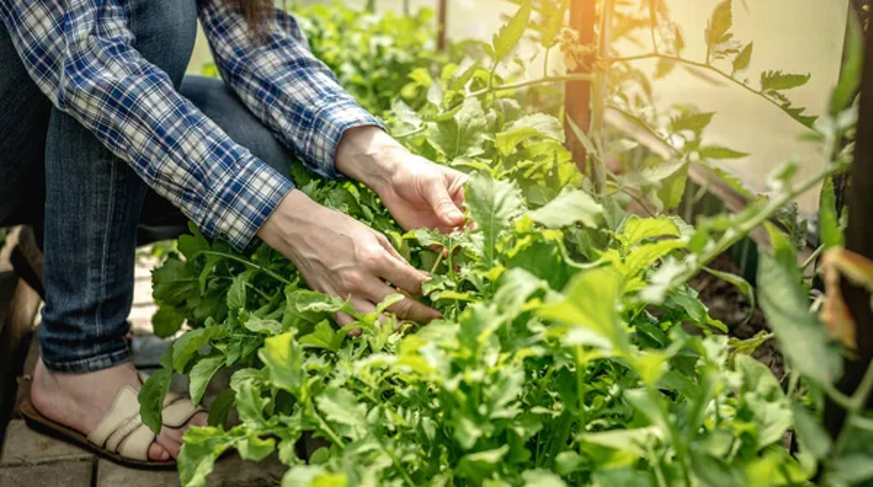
Width across the beige sandal at (120, 429), please. A rough figure will do. Spell it out.
Answer:
nine centimetres
Do you think the green leaf at (795, 322) or the beige sandal at (120, 429) is closer to the camera?
Answer:
the green leaf
Say the depth of the shirt cuff at (245, 201). A rough figure will do. Spell it out.
Answer:
one hundred fifty centimetres
